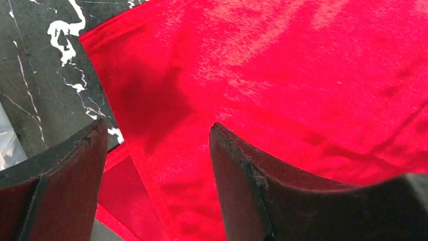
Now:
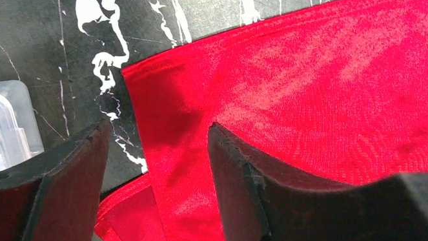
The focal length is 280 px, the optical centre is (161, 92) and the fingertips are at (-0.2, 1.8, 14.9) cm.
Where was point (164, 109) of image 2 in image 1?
[131, 76]
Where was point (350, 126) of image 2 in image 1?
[329, 75]
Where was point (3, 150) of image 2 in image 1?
out of view
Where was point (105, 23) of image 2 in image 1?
out of view
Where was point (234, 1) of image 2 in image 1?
out of view
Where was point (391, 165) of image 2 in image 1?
[374, 111]
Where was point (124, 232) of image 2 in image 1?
[110, 205]
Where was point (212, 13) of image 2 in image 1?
out of view
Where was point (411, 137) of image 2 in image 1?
[393, 79]
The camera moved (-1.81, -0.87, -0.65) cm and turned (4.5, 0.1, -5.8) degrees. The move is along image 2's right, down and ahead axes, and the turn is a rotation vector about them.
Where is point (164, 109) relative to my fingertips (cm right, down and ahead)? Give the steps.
Same point in image 1: (131, 76)
Lens distortion: small
Without the rotation = (131, 76) rotated by (-4.5, -0.1, 5.8) degrees = (131, 95)
Parallax in x = 131 - 164 = -33 px
Pixels from centre = 131 - 161 = -30 px
Depth = (focal length * move right - pixels from centre * move ahead) / parallax = (280 * (-1.81) - (-30) * (-0.65)) / (-33) = (-506.8 - 19.5) / (-33) = -526.3 / (-33) = 15.9 cm
Right of the camera = (x - centre x) * depth / focal length = (164 - 161) * 15.9 / 280 = 0.2 cm
Down from the camera = (y - centre y) * depth / focal length = (109 - 92) * 15.9 / 280 = 1.0 cm
Offset = (right, down, depth) - fingertips = (0.2, 1.0, 15.9) - (-0.2, 1.8, 14.9) = (0.4, -0.8, 1.0) cm
Between the fingers? maybe
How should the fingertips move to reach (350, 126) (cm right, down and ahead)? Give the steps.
Same point in image 1: (329, 75)
Lens distortion: small
Without the rotation = (329, 75) rotated by (-4.5, -0.1, 5.8) degrees = (328, 114)
Parallax in x = 328 - 350 = -22 px
Pixels from centre = 328 - 161 = 167 px
Depth = (focal length * move right - pixels from centre * move ahead) / parallax = (280 * (-1.81) - 167 * (-0.65)) / (-22) = (-506.8 - (-108.55)) / (-22) = -398.25 / (-22) = 18.1 cm
Right of the camera: about 12.4 cm
Down from the camera: about 2.3 cm
Offset = (right, down, depth) - fingertips = (12.4, 2.3, 18.1) - (-0.2, 1.8, 14.9) = (12.6, 0.5, 3.2) cm
Between the fingers? no
